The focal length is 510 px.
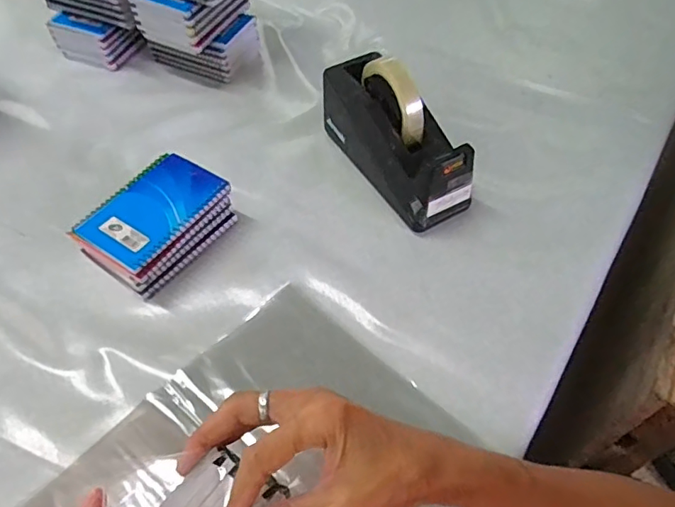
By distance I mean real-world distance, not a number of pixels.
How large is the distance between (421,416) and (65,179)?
1.594 feet

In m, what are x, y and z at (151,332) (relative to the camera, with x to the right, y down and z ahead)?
(-0.175, 0.074, 0.482)

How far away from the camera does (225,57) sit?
27.01 inches

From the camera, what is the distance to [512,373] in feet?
1.52

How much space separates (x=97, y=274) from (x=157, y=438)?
0.644 feet

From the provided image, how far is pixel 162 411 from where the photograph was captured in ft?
1.44

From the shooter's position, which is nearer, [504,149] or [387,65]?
[387,65]

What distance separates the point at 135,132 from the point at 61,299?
24.9 centimetres

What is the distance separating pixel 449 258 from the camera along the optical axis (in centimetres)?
54.2

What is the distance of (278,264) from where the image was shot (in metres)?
0.53

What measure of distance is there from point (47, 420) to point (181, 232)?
0.636 feet

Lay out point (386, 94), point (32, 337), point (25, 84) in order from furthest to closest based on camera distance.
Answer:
point (25, 84) → point (386, 94) → point (32, 337)

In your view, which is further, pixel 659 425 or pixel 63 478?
pixel 659 425

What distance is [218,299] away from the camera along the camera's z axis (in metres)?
0.51

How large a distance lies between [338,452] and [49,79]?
2.387ft

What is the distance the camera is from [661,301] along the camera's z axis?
24.03 inches

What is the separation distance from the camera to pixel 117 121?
2.193 ft

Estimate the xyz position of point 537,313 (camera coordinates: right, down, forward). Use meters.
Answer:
(0.197, 0.059, 0.499)

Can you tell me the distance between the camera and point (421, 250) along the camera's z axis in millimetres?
549

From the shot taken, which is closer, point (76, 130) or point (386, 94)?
point (386, 94)

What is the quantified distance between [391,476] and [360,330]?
220 millimetres

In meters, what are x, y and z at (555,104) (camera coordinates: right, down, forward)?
(0.291, -0.198, 0.674)

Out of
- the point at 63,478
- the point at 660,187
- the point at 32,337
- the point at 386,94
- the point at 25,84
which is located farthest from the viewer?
the point at 660,187
